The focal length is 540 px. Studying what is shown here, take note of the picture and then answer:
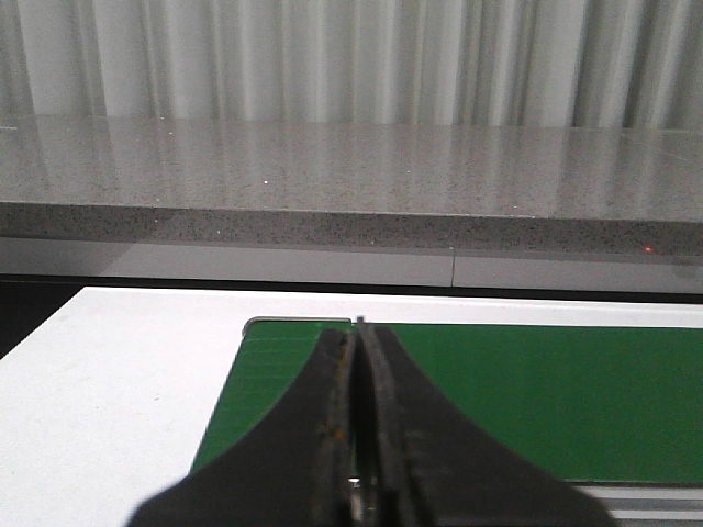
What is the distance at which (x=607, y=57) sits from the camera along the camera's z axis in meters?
1.004

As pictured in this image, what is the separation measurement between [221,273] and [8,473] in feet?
0.964

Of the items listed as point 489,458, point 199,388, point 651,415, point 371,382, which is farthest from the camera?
point 199,388

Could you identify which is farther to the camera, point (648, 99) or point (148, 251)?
point (648, 99)

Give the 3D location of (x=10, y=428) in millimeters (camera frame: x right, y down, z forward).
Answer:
(-250, 139, 396)

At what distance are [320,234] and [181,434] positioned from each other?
25.7 centimetres

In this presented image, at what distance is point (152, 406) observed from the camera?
422 mm

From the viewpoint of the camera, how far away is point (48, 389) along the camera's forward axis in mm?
441

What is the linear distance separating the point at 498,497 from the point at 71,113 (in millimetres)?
1163

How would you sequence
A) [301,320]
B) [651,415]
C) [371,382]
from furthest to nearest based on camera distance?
[301,320] → [651,415] → [371,382]

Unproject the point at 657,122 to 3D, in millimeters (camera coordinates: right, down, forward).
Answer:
(580, -222, 1034)

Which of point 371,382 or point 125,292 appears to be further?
point 125,292

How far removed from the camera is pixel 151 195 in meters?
0.607

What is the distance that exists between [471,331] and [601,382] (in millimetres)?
92

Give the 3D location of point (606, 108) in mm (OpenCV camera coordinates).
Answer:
(483, -249, 1032)

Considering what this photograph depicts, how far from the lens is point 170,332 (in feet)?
1.729

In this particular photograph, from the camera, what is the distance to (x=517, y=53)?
3.306 feet

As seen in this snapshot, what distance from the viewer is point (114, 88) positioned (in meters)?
1.018

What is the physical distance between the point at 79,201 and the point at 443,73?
689mm

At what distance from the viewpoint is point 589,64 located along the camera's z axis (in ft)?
3.314

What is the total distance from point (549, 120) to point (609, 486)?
894 millimetres

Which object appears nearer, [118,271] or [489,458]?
[489,458]

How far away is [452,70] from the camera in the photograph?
101.5cm
